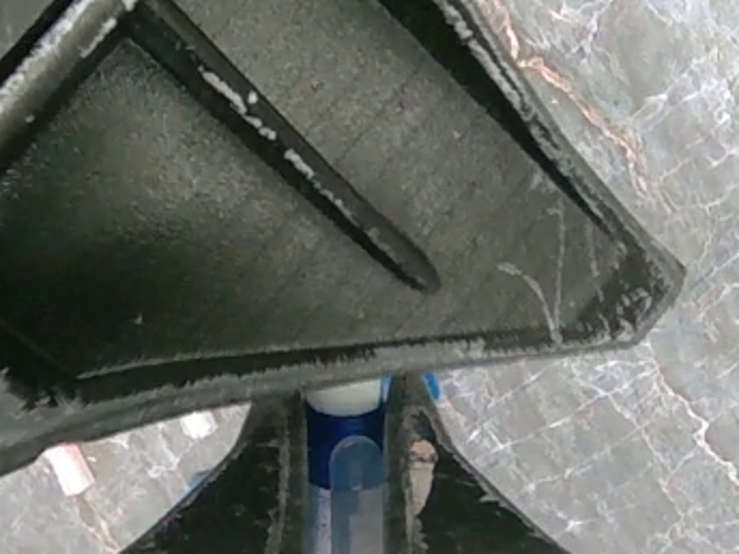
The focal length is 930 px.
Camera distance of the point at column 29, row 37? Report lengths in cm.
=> roughly 7.9 centimeters
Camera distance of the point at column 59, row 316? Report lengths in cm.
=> roughly 9.8 centimeters
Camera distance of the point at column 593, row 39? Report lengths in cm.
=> roughly 29.3 centimeters
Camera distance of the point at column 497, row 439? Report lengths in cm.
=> roughly 34.4 centimeters
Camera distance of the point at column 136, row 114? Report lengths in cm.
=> roughly 9.8 centimeters
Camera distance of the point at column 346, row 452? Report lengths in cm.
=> roughly 10.7 centimeters
